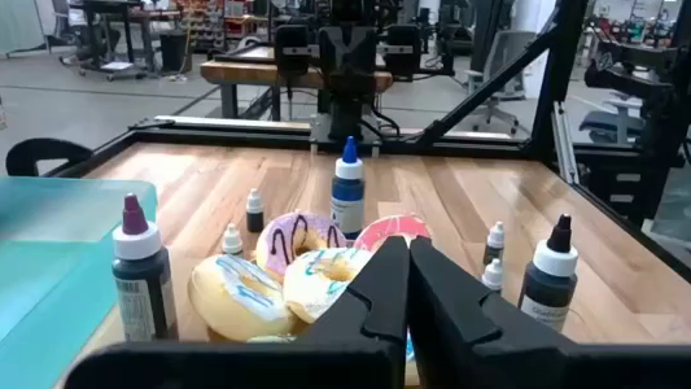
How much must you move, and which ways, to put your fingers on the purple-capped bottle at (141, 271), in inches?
The gripper-frame move from the fingertips to the purple-capped bottle at (141, 271) is 6.5 in left, 3.7 in down and 5.7 in forward.
